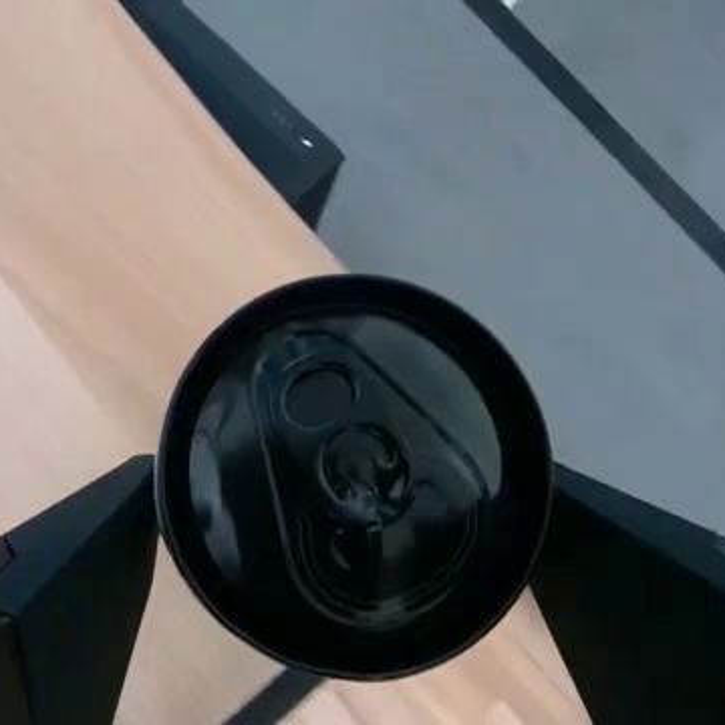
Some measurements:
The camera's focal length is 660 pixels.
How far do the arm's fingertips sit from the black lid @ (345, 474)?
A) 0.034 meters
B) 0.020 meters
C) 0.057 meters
B
